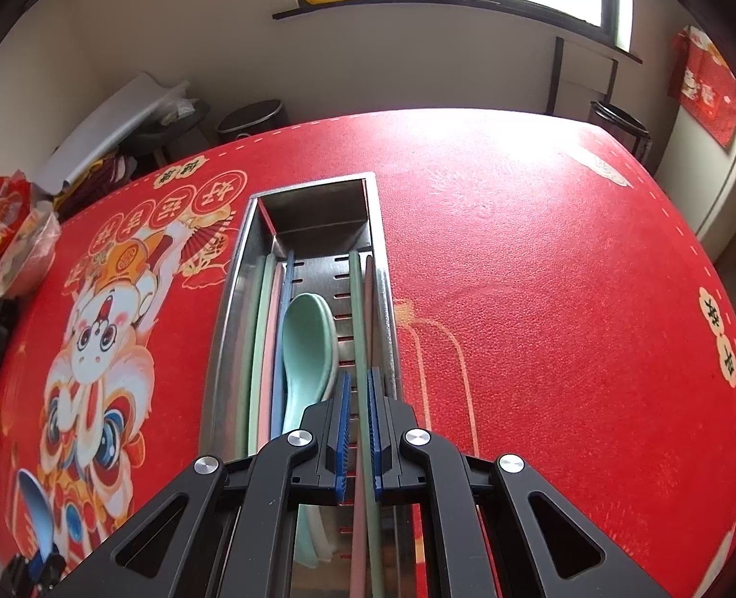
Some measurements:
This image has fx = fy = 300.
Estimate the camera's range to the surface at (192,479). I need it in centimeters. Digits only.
5.5

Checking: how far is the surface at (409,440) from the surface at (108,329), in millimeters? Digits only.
294

